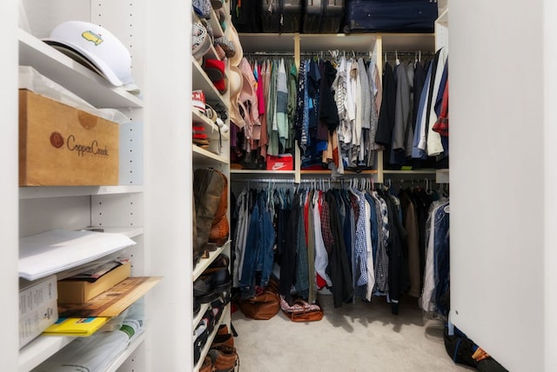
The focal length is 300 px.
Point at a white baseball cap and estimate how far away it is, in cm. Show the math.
Position in the image: (95, 51)
Edge pixels: (57, 26), (138, 89)
Size in pixels = √((138 − 57)² + (89 − 26)²) = 103 px
Actual size ≈ 27.1 cm
Distance from the camera = focal length × actual size / size in pixels = 300 × 27.1 / 103 = 78.9 cm
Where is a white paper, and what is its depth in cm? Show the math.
Position in the image: (64, 250)
Edge pixels: (19, 259), (133, 241)
Size in pixels = √((133 − 19)² + (259 − 241)²) = 115 px
Actual size ≈ 28.4 cm
Distance from the camera = focal length × actual size / size in pixels = 300 × 28.4 / 115 = 74.1 cm
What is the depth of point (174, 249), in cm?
114.2
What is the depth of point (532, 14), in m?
0.708
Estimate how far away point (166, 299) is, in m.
1.151
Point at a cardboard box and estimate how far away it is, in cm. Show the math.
Position in the image: (64, 144)
Edge pixels: (19, 122), (117, 171)
Size in pixels = √((117 − 19)² + (171 − 122)²) = 110 px
Actual size ≈ 25.2 cm
Distance from the camera = focal length × actual size / size in pixels = 300 × 25.2 / 110 = 68.7 cm
